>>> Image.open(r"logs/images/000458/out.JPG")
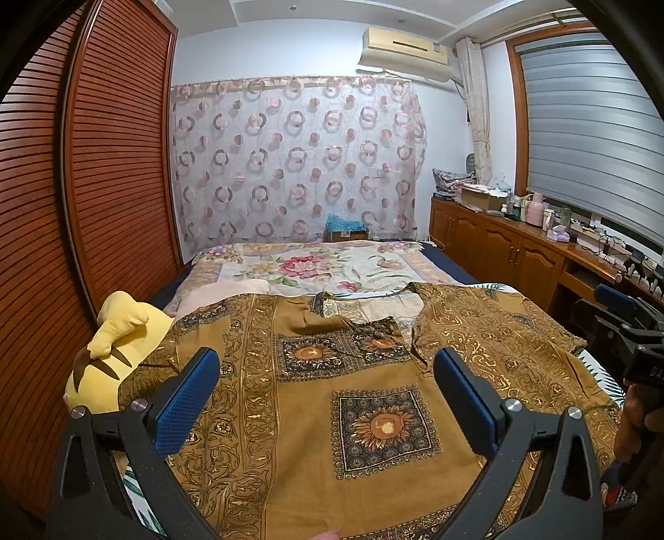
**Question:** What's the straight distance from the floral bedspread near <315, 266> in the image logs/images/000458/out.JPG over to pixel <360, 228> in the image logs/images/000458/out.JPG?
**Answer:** 0.94 metres

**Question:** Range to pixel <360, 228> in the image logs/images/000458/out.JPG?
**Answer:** 2.07 metres

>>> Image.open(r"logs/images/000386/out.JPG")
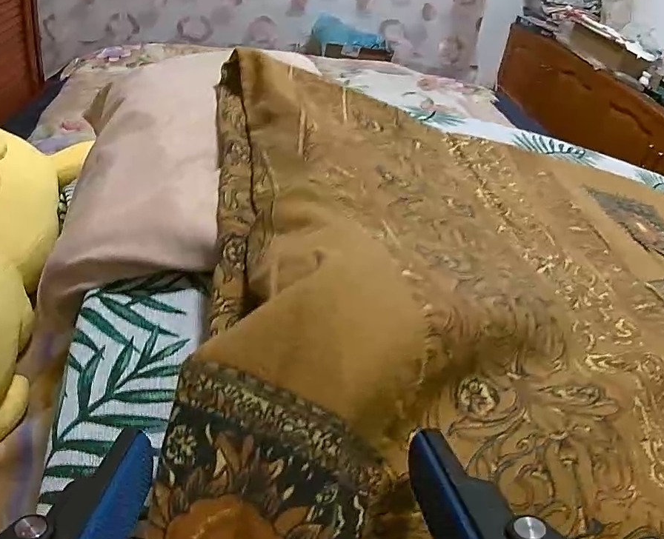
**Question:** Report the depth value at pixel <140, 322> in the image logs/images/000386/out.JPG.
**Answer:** 0.15 metres

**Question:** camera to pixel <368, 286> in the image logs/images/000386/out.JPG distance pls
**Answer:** 0.13 metres

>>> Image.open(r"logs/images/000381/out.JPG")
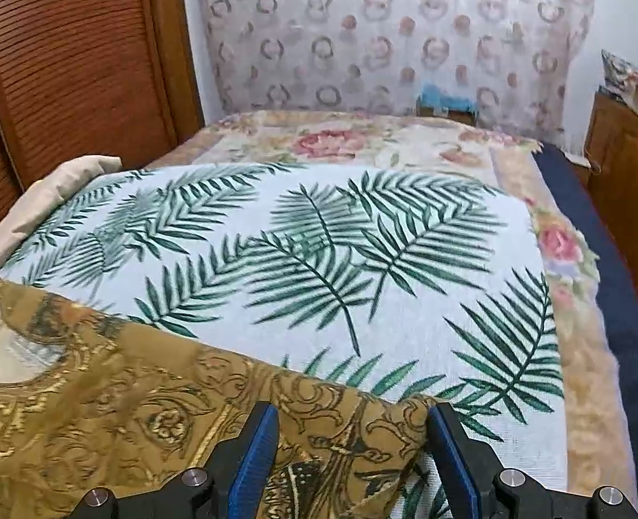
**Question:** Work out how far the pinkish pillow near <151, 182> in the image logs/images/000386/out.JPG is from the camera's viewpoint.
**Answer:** 0.19 metres

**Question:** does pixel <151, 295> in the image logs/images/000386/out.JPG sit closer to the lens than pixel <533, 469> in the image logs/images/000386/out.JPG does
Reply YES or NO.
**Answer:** NO

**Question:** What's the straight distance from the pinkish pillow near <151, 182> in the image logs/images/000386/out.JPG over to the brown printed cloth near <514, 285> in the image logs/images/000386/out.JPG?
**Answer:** 0.17 metres

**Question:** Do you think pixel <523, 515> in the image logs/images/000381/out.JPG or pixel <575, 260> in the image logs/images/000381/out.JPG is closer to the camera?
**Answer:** pixel <523, 515> in the image logs/images/000381/out.JPG

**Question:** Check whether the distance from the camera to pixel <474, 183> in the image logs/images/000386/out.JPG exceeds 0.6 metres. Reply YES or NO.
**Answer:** NO

